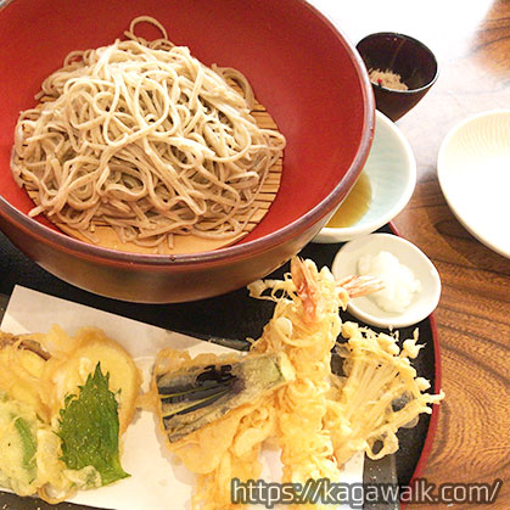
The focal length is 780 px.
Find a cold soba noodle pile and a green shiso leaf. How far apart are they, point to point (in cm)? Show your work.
Cold soba noodle pile: at (145, 145), depth ≈ 45.4 cm
Green shiso leaf: at (91, 429), depth ≈ 42.1 cm
Difference in the image plane ≈ 16.0 cm
Depth difference = 45.4 - 42.1 = 3.3 cm
Total distance = √(difference in the image plane² + depth difference²) = √(16.0² + 3.3²) = 16.3 cm
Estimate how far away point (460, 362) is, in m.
0.50
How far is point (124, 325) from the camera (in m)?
0.47
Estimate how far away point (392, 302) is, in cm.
47.7
